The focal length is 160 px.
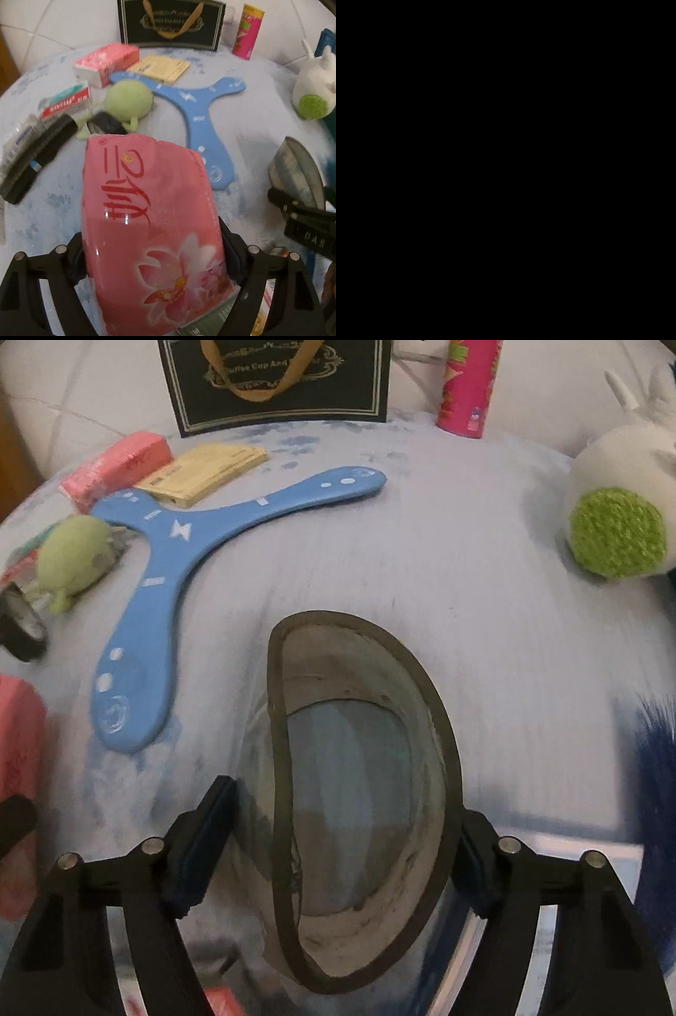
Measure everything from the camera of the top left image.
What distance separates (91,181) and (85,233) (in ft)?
0.089

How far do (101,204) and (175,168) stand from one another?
1.86 inches

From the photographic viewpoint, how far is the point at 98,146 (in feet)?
0.277

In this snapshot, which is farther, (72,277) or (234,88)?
(234,88)

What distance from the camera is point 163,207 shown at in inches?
3.17

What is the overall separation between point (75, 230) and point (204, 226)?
136 mm

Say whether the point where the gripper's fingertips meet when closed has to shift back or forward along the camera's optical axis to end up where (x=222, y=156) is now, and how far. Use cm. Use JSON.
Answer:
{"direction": "forward", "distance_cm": 5.4}

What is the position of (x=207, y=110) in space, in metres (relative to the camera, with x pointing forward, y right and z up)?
(0.217, 0.058, 0.083)

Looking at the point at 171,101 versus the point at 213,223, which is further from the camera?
the point at 171,101

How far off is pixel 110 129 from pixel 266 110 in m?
0.285

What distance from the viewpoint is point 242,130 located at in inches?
8.64

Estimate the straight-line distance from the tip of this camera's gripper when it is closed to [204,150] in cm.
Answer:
9.7

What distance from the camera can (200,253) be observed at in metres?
0.077

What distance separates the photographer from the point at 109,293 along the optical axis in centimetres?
5.2

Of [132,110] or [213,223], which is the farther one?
[132,110]

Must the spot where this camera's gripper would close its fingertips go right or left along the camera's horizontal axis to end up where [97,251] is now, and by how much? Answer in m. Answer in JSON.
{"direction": "left", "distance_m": 0.022}

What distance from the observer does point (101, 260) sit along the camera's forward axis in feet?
0.193

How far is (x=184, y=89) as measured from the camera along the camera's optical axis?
0.808 feet

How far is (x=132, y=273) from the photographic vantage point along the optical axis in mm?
61

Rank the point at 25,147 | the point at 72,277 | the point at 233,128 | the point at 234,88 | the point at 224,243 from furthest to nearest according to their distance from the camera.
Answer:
the point at 234,88, the point at 233,128, the point at 25,147, the point at 224,243, the point at 72,277

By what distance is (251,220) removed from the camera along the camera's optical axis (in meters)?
0.159

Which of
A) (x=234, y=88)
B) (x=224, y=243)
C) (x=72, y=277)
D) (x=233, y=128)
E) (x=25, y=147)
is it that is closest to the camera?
(x=72, y=277)

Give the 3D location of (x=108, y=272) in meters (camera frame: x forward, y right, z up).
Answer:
(0.057, -0.026, -0.047)

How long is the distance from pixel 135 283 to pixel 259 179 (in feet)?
0.614

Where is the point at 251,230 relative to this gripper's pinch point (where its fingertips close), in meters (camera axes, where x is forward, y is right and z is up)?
(0.024, 0.106, -0.029)

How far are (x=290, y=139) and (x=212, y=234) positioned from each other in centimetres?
15.9

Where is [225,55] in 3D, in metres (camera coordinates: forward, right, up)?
(0.373, 0.183, 0.341)
